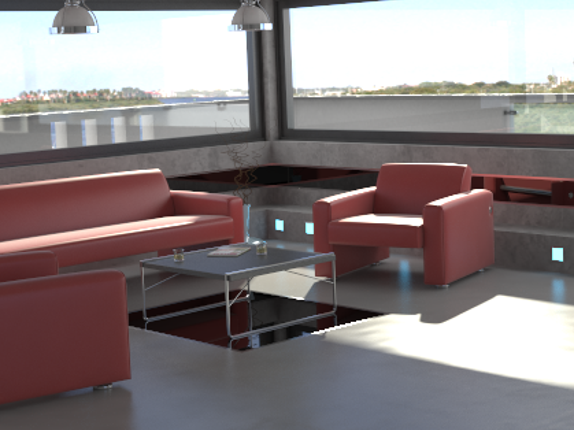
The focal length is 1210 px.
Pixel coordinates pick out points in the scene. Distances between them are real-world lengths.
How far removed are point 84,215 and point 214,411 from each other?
4.17 meters

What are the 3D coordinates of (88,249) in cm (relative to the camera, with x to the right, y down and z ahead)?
(-152, 27, 928)

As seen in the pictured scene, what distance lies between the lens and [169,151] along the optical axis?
1193 centimetres

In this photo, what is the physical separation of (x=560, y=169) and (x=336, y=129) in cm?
283

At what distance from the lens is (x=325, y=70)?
12.4 m

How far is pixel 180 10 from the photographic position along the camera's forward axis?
12.0 meters

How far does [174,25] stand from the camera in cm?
1203

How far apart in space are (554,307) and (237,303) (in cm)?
234

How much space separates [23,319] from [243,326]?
85.6 inches

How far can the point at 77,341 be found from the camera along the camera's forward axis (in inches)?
265

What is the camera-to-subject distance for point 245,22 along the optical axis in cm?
1028

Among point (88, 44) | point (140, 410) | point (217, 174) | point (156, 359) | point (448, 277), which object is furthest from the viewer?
point (217, 174)

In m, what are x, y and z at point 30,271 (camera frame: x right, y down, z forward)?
(-1.60, 0.35, 7.60)

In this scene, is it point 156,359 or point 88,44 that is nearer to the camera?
point 156,359

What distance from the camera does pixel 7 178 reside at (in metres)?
10.7

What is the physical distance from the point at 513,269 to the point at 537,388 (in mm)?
3653

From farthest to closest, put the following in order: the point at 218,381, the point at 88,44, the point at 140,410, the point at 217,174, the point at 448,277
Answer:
the point at 217,174
the point at 88,44
the point at 448,277
the point at 218,381
the point at 140,410

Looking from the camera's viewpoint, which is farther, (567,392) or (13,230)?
(13,230)

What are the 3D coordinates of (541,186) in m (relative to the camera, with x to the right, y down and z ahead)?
(2.18, -0.24, 10.41)

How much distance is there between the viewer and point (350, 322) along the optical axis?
27.5 feet

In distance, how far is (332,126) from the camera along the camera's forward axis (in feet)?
40.7

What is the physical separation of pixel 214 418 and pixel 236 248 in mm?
2882

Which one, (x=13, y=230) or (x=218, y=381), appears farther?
(x=13, y=230)
